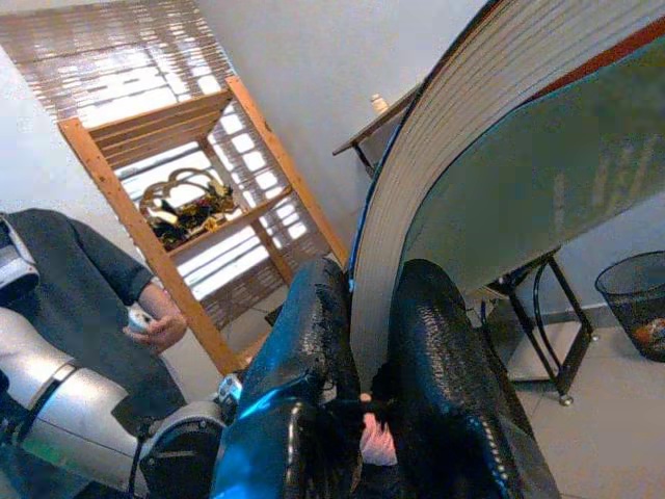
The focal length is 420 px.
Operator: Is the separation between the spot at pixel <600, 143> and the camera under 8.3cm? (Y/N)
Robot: N
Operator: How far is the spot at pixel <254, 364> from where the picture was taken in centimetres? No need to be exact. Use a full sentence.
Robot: From the lens, the spot at pixel <254, 364> is about 7cm away.
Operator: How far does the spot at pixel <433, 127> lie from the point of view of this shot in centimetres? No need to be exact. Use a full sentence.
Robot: From the viewpoint of this photo, the spot at pixel <433, 127> is 7cm away.
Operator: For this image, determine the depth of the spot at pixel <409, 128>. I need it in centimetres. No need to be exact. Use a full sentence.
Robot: The spot at pixel <409, 128> appears at a camera distance of 7cm.
